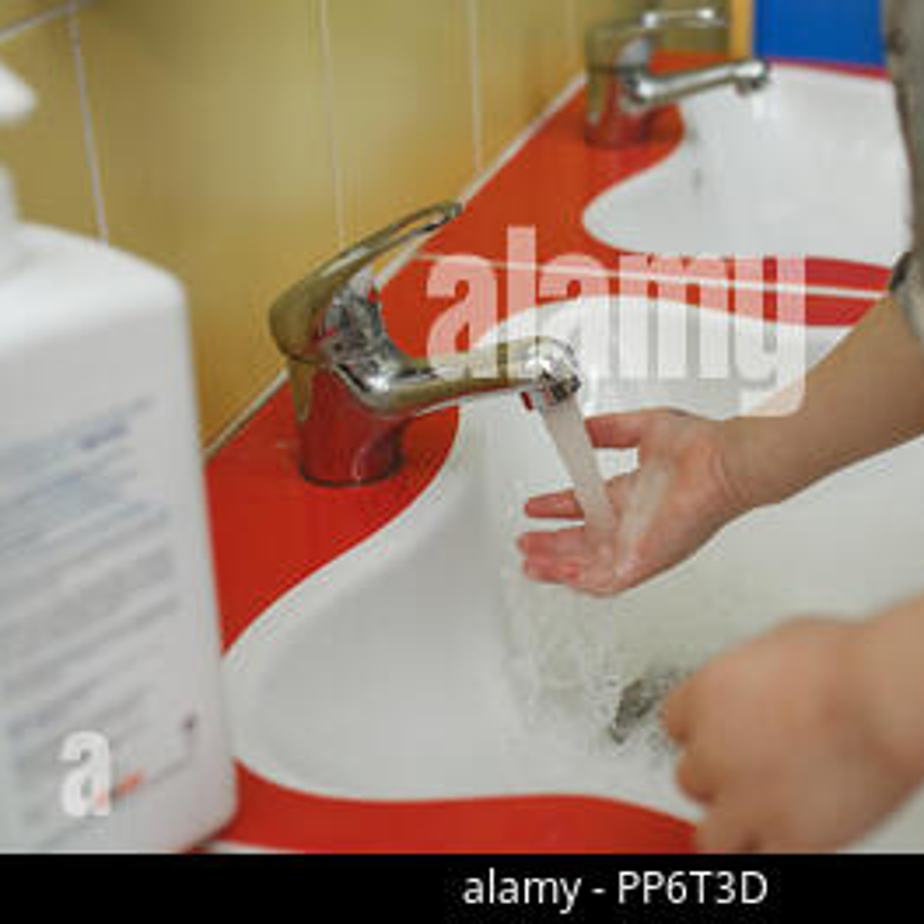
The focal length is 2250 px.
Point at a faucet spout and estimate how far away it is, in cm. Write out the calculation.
Pixel: (386, 376)
Edges: (288, 365), (575, 362)
Size in the image = √((575 − 288)² + (365 − 362)²) = 287 px
Real size ≈ 11.4 cm
Distance from the camera = focal length × real size / size in the image = 2250 × 11.4 / 287 = 89.4 cm
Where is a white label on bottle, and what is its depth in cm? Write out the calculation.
Pixel: (78, 607)
Edges: (75, 425), (82, 824)
Size in the image = √((82 − 75)² + (824 − 425)²) = 399 px
Real size ≈ 11.1 cm
Distance from the camera = focal length × real size / size in the image = 2250 × 11.1 / 399 = 62.6 cm
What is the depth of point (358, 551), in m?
0.883
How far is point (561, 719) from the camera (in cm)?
91.9
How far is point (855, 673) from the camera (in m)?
0.620
